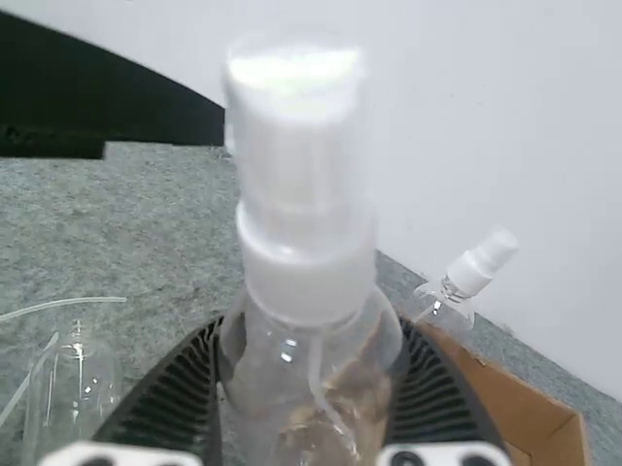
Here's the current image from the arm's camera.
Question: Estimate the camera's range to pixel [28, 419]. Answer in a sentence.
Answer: Pixel [28, 419] sits 0.218 m from the camera.

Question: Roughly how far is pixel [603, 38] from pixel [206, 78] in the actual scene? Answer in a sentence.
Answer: Measured in 3D, the distance from pixel [603, 38] to pixel [206, 78] is 0.415 m.

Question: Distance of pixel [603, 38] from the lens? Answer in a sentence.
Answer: Pixel [603, 38] sits 0.340 m from the camera.

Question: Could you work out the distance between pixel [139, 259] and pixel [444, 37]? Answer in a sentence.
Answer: Measured in 3D, the distance from pixel [139, 259] to pixel [444, 37] is 0.327 m.

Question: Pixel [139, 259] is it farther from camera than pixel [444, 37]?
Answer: No.

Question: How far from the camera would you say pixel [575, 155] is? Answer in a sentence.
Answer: From where the picture was taken, pixel [575, 155] is about 0.374 m away.

